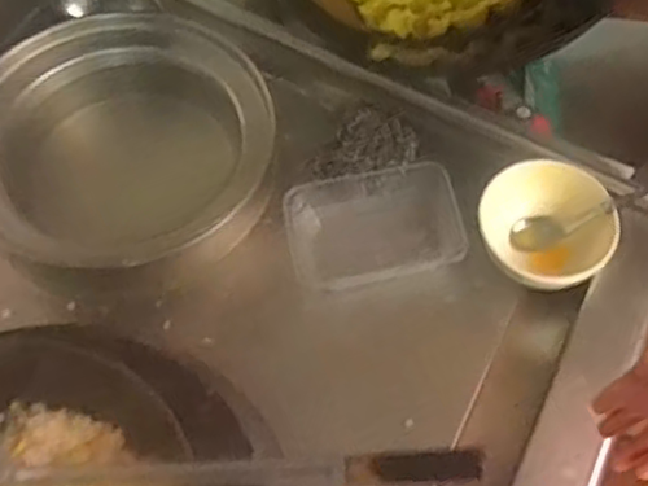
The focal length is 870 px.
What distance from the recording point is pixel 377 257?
35.14 inches

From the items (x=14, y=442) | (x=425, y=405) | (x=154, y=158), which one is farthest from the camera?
(x=154, y=158)

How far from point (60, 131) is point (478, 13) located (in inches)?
18.03

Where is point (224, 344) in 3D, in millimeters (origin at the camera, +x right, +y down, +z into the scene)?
(-94, 97, 873)

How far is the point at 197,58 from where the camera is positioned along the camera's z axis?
969 millimetres

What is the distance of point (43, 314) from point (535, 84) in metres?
0.775

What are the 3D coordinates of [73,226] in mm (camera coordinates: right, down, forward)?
(-250, -18, 923)

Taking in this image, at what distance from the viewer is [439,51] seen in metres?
0.941

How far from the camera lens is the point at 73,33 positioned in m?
0.941

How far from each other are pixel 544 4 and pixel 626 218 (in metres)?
0.253

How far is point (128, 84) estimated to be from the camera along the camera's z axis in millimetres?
961

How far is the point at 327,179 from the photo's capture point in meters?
0.894

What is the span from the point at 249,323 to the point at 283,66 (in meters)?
0.292

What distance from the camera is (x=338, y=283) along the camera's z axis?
88.0cm

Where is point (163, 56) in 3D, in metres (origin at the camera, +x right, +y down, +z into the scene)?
(-0.171, -0.203, 0.969)

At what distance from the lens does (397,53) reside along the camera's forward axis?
95.1 centimetres

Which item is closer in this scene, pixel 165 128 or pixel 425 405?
pixel 425 405

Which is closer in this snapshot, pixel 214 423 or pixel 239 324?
pixel 214 423

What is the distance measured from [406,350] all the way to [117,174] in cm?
35.5

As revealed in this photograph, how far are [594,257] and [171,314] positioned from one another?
0.426 metres

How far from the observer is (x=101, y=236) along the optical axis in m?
0.932

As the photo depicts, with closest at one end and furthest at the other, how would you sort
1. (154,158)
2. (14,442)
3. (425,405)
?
(14,442) < (425,405) < (154,158)

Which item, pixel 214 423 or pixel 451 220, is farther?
pixel 451 220
